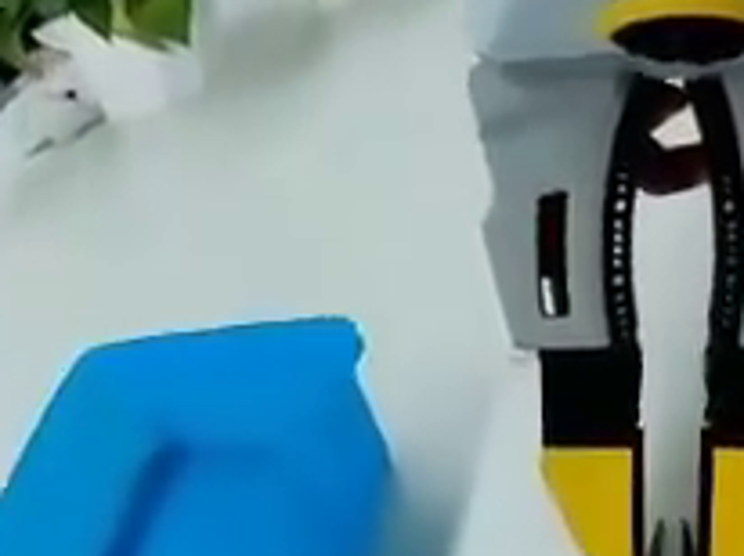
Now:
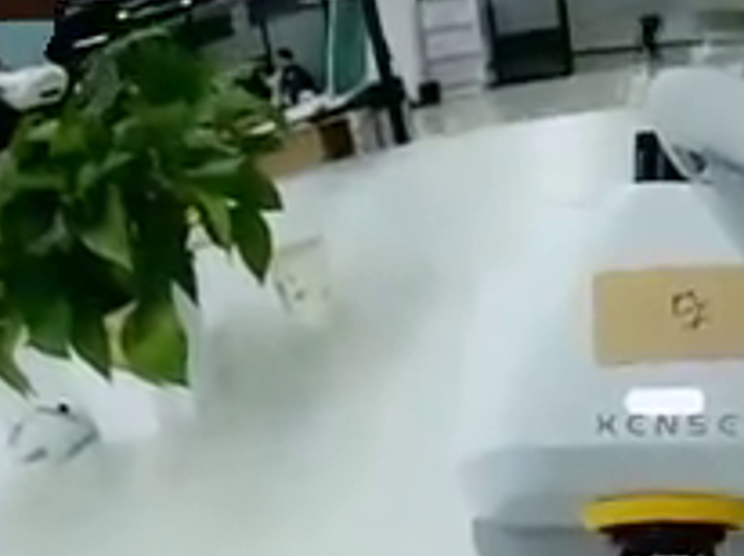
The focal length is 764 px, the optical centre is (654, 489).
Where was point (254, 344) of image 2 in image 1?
[274, 28]
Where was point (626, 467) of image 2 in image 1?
moved
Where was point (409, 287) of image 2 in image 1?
out of view
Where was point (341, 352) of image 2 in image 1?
[359, 23]
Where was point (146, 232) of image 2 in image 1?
out of view
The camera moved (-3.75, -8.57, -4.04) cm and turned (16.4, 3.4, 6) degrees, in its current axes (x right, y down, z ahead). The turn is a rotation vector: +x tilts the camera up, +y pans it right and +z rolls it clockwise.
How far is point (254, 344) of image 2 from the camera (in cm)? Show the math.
Match in image 1: (274, 28)
Lens distortion: too large to triangulate
Depth ≈ 70.9 cm
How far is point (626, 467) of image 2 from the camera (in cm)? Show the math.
Match in image 1: it moved, so can't triangulate
Depth ≈ 10.1 cm
